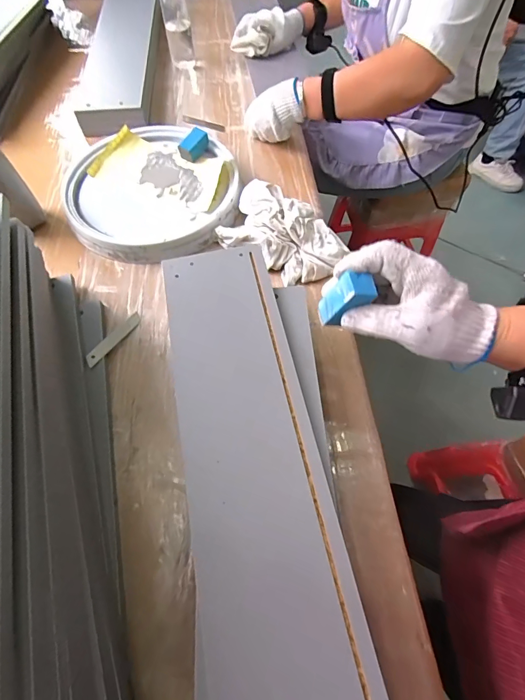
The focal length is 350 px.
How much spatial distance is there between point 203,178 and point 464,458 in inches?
35.92

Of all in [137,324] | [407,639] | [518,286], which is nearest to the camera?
[407,639]

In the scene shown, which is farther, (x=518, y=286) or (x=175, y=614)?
(x=518, y=286)

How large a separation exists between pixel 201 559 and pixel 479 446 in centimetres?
83.5

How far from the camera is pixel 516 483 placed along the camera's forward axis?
28.45 inches

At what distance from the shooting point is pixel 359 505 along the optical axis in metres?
0.392

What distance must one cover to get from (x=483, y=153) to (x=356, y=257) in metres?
2.108

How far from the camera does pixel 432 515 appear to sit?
33.28 inches

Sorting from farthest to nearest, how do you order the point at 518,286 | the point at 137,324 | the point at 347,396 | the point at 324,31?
the point at 518,286 > the point at 324,31 > the point at 137,324 > the point at 347,396

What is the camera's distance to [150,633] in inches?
13.18

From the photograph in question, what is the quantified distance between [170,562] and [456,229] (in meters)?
1.819

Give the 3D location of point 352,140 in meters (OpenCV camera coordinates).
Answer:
(0.213, -0.495, 0.820)

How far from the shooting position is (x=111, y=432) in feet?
1.418

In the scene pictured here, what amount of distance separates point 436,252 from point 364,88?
124.2 centimetres

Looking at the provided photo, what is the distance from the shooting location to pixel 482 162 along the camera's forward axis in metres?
1.870

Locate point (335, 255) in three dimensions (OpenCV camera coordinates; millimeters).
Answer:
(111, -145, 531)

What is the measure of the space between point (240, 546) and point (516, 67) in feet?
7.240

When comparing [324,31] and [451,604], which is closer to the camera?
[451,604]

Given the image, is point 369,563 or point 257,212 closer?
point 369,563

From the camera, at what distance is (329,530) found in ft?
1.012

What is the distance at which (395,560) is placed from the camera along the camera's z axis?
36.6 cm

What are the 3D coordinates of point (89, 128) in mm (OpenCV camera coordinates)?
(-353, -451, 708)

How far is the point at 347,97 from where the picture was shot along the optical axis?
0.583 meters
